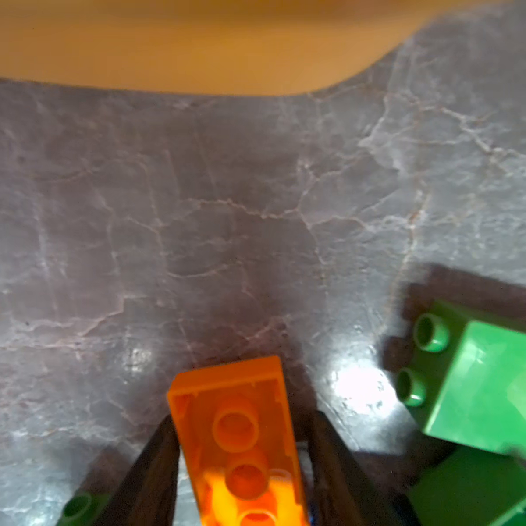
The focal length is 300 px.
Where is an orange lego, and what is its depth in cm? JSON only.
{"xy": [228, 404], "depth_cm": 8.1}
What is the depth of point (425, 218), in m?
0.083
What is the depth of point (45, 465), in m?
0.104
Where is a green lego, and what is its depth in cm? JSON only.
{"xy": [500, 386], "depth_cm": 7.5}
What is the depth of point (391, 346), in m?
0.090
